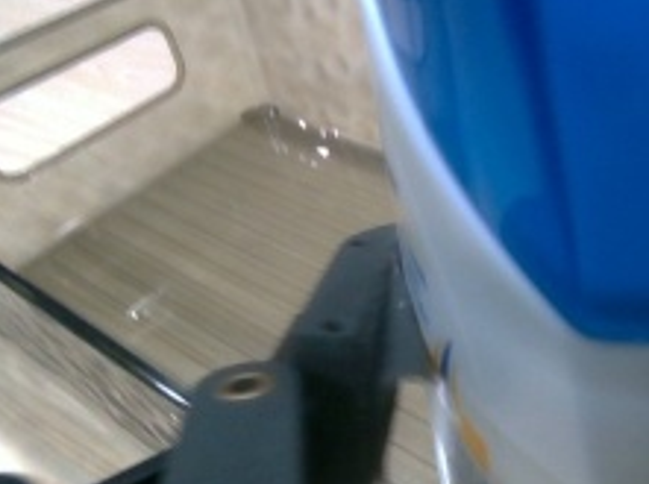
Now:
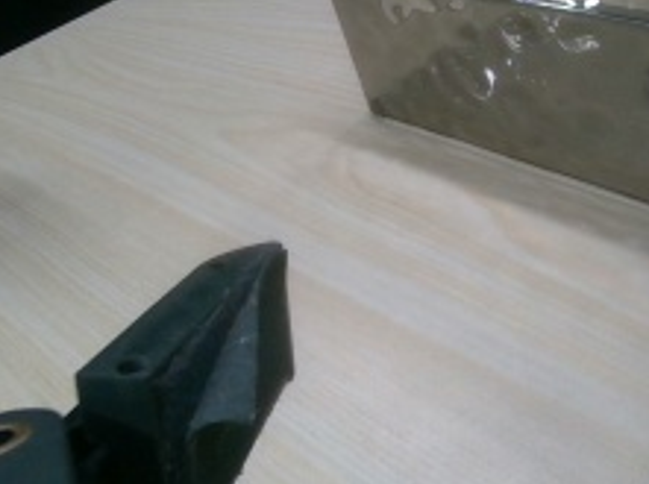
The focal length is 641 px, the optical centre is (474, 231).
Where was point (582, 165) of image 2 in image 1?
hidden
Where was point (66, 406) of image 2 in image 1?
out of view
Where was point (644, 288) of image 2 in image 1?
out of view
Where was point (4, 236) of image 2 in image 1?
out of view
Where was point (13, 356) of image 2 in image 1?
out of view
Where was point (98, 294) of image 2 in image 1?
out of view
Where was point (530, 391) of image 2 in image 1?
out of view
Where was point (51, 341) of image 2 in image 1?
out of view
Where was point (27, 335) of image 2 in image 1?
out of view
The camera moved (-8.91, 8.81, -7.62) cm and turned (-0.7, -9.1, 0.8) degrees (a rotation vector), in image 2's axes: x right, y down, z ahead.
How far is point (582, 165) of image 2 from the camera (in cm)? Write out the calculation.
Match in image 1: hidden, so can't triangulate
Estimated depth ≈ 25.3 cm
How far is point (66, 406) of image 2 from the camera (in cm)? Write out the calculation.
Match in image 1: out of view, so can't triangulate
Estimated depth ≈ 22.5 cm
